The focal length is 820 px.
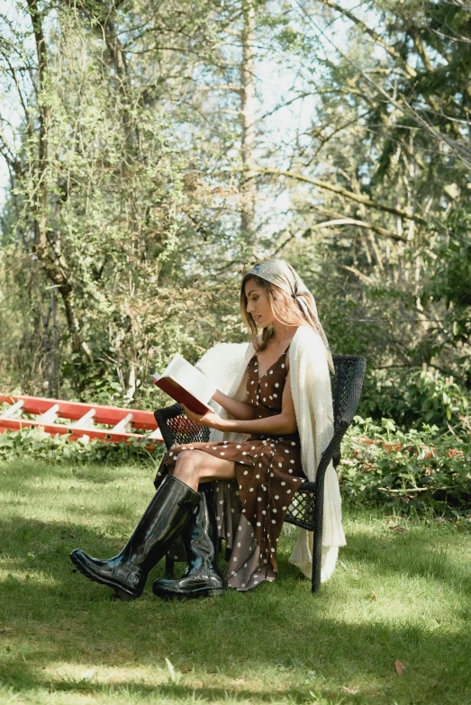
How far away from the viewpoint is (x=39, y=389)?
29.0ft

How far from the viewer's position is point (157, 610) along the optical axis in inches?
125

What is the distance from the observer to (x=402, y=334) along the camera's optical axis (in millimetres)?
10289

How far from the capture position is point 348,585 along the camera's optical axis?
3.61 m

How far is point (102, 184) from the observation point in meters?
8.09

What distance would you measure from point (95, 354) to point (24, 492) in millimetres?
3558

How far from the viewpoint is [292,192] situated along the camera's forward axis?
13555mm

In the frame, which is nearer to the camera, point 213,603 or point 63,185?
point 213,603

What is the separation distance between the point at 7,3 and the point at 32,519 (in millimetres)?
4843

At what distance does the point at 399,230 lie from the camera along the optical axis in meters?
12.6

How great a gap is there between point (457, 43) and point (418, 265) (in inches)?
156

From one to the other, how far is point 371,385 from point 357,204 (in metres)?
6.00

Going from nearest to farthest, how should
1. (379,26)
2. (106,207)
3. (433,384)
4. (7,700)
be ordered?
(7,700) < (433,384) < (106,207) < (379,26)

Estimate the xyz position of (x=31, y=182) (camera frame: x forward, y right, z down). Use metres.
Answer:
(7.32, -1.83, -1.52)

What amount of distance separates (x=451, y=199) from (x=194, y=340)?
4740 mm

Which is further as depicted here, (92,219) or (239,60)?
(239,60)

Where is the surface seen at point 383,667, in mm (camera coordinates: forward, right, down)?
(2742, 495, 1056)

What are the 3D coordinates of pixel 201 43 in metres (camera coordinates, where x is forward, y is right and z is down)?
(8.89, -0.37, -3.36)

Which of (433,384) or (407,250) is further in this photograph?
(407,250)

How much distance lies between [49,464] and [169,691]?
3841mm

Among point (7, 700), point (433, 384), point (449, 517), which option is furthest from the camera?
point (433, 384)

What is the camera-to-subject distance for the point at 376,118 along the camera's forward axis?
425 inches

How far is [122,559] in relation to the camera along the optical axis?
3.24 meters
